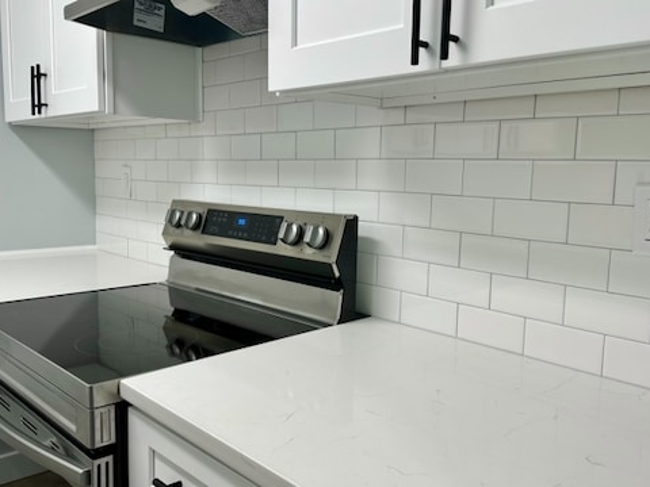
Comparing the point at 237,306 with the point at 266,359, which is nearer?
the point at 266,359

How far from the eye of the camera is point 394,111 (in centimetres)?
132

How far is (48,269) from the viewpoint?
6.78 ft

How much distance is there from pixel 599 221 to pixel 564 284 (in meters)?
0.13

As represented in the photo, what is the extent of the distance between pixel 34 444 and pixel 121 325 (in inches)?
13.9

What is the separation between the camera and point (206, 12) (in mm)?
1493

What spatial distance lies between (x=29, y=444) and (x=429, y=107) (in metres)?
1.06

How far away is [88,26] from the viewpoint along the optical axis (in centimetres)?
172

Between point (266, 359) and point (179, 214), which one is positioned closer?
point (266, 359)

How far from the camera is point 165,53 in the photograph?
1881 mm

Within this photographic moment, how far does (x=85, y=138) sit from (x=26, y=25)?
57 cm

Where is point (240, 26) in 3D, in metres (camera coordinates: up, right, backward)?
(0.59, -0.23, -1.53)

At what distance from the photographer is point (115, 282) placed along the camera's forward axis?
6.14ft

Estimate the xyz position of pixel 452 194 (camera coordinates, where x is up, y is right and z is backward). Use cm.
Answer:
(11, 28, -122)

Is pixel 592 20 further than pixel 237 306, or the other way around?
pixel 237 306

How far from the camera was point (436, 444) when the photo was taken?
0.73 metres

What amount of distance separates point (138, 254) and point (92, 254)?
280 millimetres

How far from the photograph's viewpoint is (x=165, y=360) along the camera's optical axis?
1.09 metres

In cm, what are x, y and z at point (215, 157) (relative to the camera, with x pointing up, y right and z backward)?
(28, -36, -188)

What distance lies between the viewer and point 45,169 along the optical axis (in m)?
2.42

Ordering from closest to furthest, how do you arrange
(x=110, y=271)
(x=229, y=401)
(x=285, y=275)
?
(x=229, y=401) < (x=285, y=275) < (x=110, y=271)

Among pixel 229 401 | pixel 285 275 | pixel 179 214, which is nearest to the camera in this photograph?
pixel 229 401

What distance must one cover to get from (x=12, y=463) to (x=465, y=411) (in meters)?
1.26
